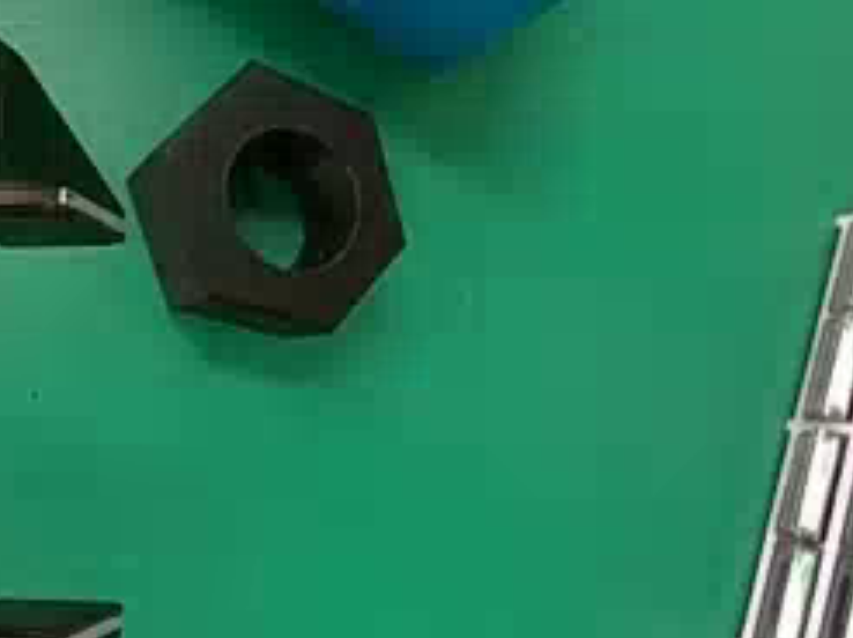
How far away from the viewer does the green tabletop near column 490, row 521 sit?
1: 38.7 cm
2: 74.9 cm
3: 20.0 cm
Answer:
1
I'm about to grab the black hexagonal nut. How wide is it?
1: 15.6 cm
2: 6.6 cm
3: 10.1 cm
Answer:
3
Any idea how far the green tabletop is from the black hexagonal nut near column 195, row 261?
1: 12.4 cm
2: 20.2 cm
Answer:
2
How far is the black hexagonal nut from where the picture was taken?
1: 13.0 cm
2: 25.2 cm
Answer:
2
